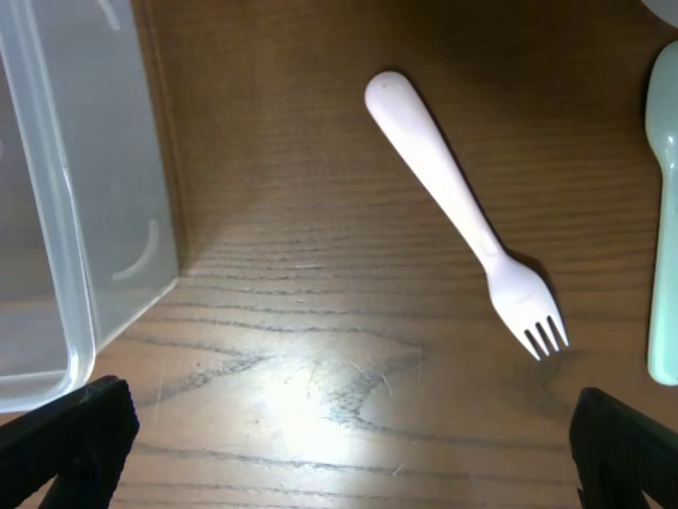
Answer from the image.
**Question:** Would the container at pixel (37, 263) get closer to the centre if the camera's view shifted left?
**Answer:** yes

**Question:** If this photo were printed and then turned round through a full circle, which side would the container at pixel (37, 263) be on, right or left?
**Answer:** left

